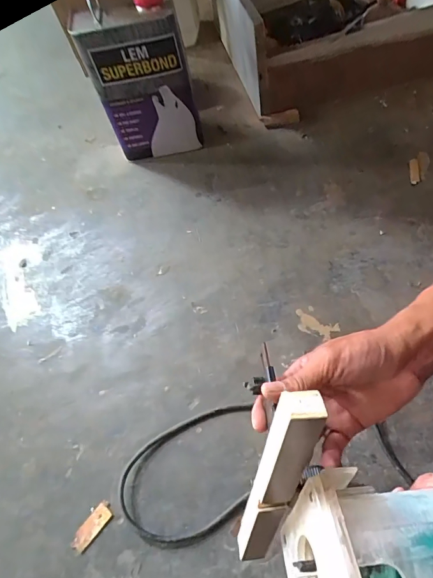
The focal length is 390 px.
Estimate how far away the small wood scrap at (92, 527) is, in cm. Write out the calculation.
Edge pixels: (109, 504), (73, 549)
True span ≈ 6.8 cm
Apparent span = sqrt((109 - 73)^2 + (549 - 504)^2) = 58 px
Depth = focal length * true span / apparent span = 390 * 6.8 / 58 = 45.7 cm
